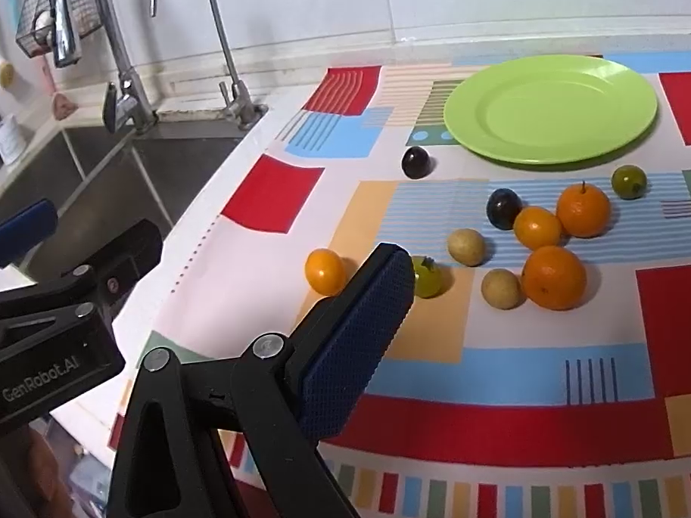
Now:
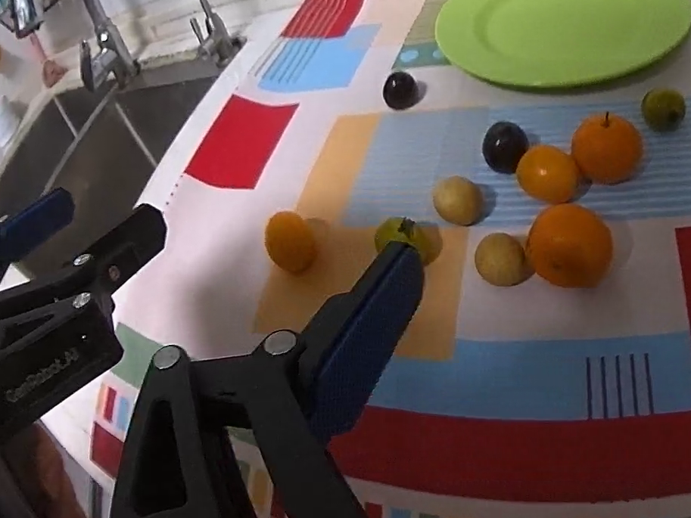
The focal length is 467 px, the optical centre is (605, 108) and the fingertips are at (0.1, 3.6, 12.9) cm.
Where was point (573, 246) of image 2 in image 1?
[558, 275]
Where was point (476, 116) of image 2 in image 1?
[479, 186]
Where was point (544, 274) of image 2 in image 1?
[534, 299]
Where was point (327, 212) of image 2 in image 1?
[356, 253]
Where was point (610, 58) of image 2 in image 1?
[587, 142]
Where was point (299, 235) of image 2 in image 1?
[335, 269]
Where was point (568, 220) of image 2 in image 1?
[555, 256]
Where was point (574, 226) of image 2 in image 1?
[559, 260]
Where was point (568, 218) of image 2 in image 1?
[555, 254]
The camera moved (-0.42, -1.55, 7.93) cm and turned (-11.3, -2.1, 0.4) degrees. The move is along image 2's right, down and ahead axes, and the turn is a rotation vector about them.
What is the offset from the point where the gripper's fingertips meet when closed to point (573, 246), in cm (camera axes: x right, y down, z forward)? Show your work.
Same point in image 1: (558, 275)
Lens distortion: too large to triangulate
Estimated depth ≈ 19.8 cm
Right of the camera ≈ -1.4 cm
Down from the camera ≈ 6.0 cm
From the fingertips = (right, down, depth) - fingertips = (-1.4, 6.0, 19.8) - (0.1, 3.6, 12.9) = (-1.5, 2.4, 6.9) cm
Between the fingers? no
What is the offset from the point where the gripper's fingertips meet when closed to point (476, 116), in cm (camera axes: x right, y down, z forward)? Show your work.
Same point in image 1: (479, 186)
Lens distortion: too large to triangulate
Estimated depth ≈ 31.2 cm
Right of the camera ≈ -8.9 cm
Down from the camera ≈ 0.5 cm
From the fingertips = (right, down, depth) - fingertips = (-8.9, 0.5, 31.2) - (0.1, 3.6, 12.9) = (-9.0, -3.1, 18.3) cm
Between the fingers? no
